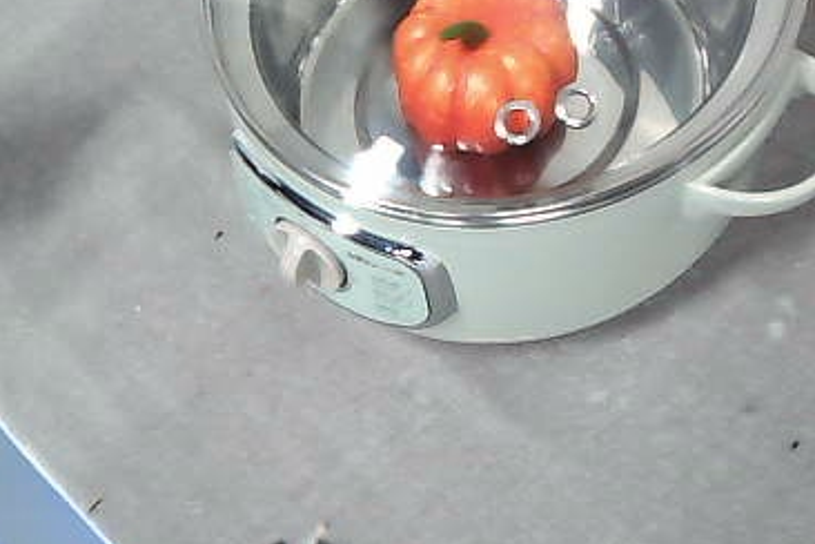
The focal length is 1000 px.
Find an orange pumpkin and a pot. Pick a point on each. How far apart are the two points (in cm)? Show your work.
Orange pumpkin: at (484, 59), depth ≈ 42.7 cm
Pot: at (551, 268), depth ≈ 39.6 cm
Gap in the image plane ≈ 9.4 cm
Depth gap = 42.7 - 39.6 = 3.1 cm
Straight-line distance = √(gap in the image plane² + depth gap²) = √(9.4² + 3.1²) = 9.9 cm
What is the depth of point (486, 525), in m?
0.463
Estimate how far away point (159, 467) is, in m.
0.501
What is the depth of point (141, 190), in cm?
56.1
